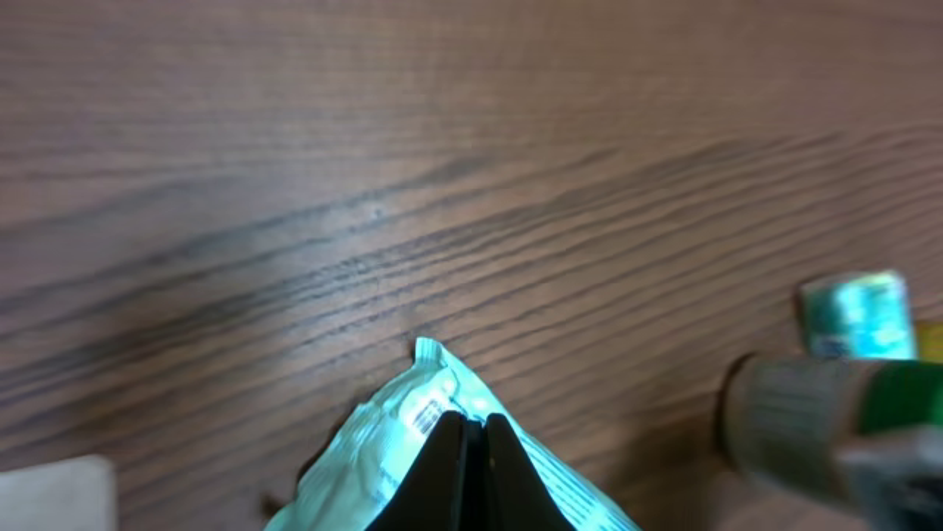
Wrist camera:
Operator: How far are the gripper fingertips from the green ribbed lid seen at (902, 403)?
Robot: 187 mm
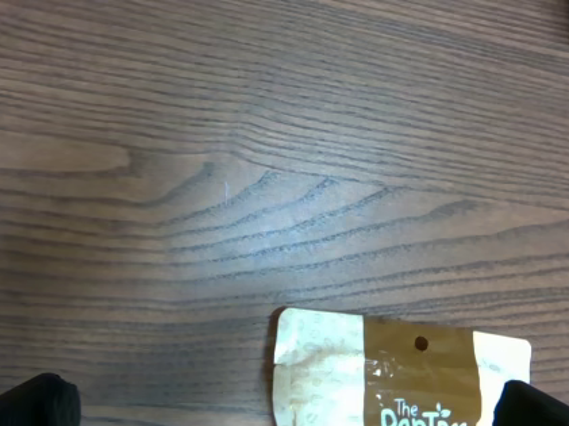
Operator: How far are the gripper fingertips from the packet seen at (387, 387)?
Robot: 133 mm
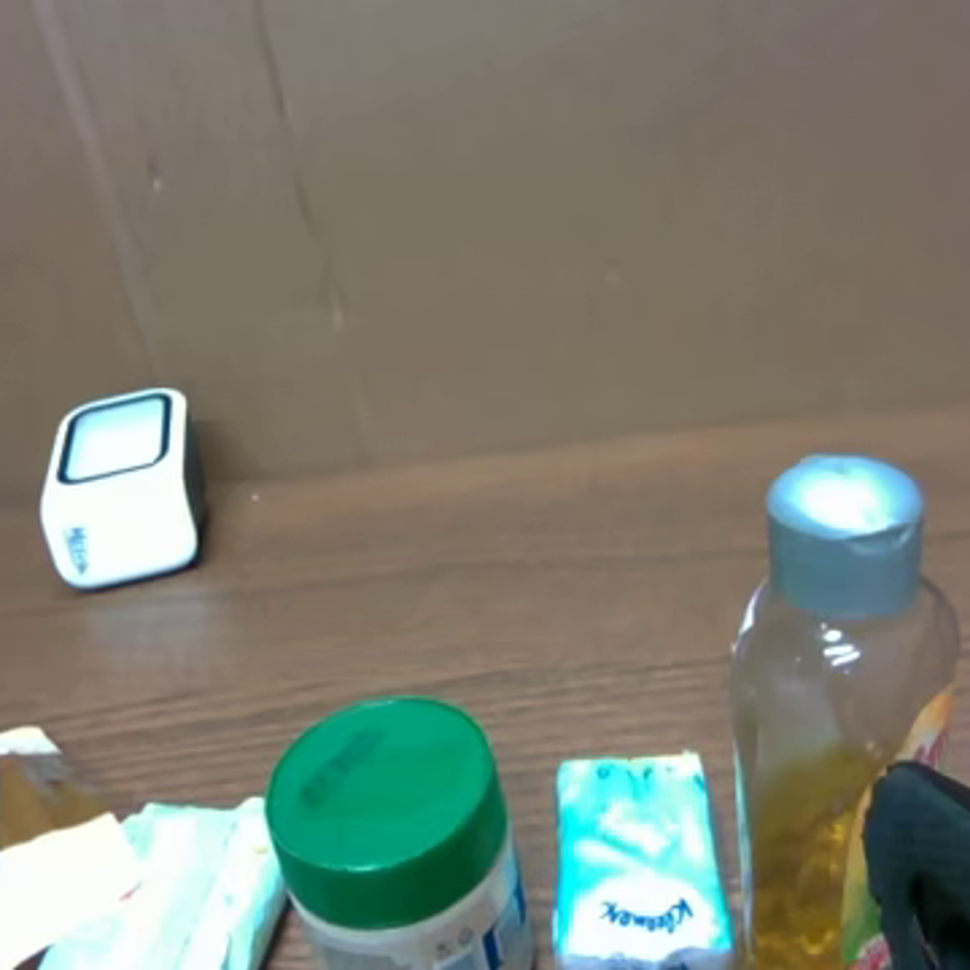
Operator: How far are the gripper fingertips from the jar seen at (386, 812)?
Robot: 146 mm
